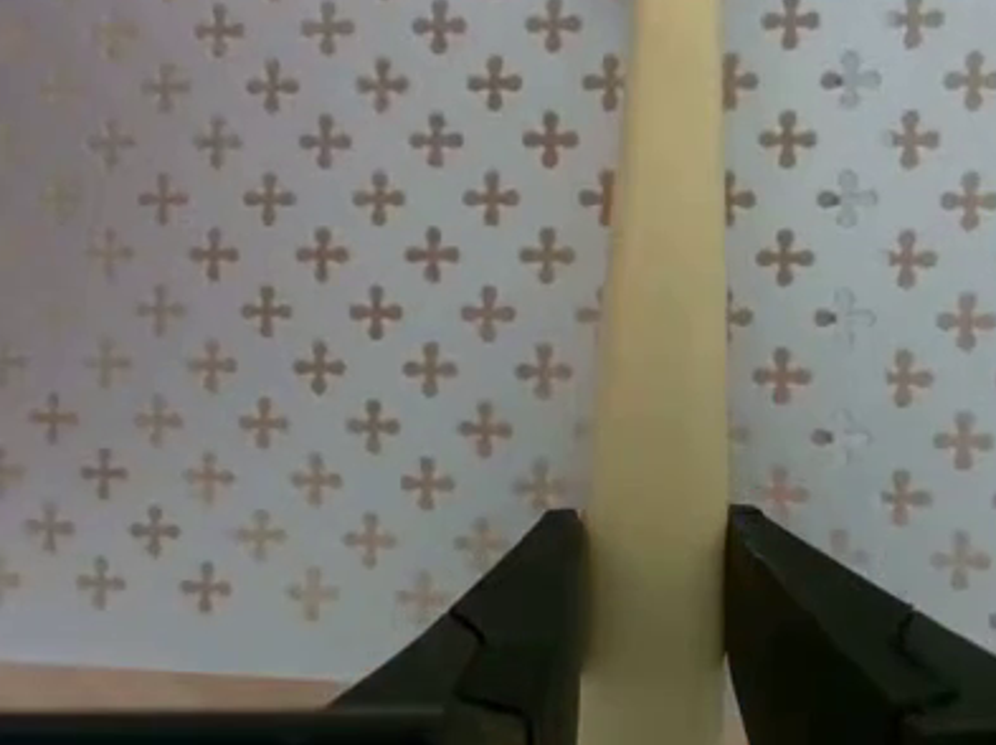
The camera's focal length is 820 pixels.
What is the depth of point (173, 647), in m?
0.118
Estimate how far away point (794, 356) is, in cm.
11.0
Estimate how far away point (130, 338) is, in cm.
11.8
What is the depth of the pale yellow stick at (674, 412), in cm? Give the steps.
True span ≈ 1.6 cm
Edges: (596, 409), (725, 415)
Apparent span = √((725 - 596)² + (415 - 409)²) = 129 px
Depth = focal length · true span / apparent span = 820 · 1.6 / 129 = 10.2 cm
